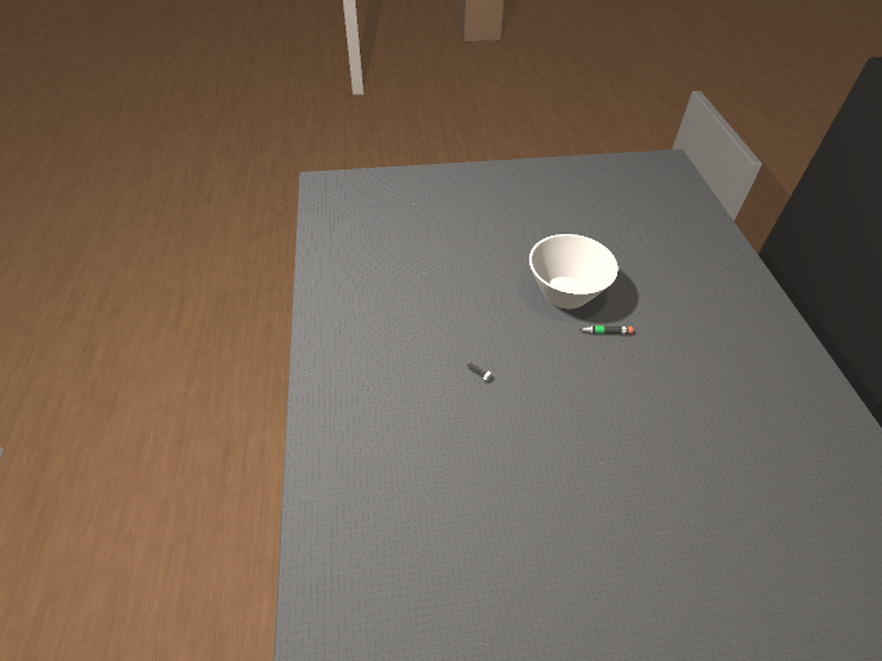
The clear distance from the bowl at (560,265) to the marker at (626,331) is 0.04 m.
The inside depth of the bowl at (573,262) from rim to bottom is 0.07 m.
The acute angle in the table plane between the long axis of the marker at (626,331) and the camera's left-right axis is 0 deg.
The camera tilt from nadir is 41 deg.
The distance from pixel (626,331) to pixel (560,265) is 0.18 m.
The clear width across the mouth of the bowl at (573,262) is 0.15 m.
